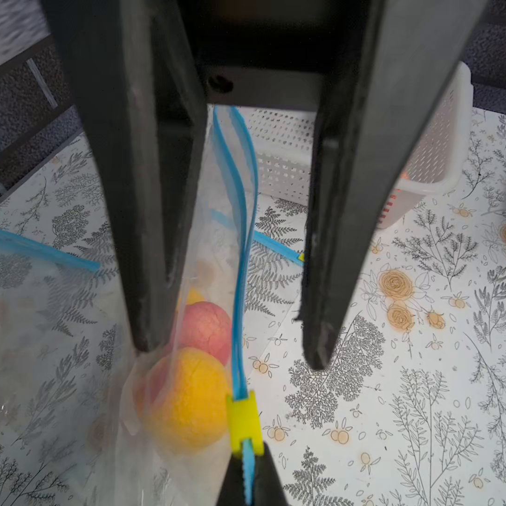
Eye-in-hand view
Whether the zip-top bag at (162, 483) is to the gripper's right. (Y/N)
N
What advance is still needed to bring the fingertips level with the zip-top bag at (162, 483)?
about 0.110 m
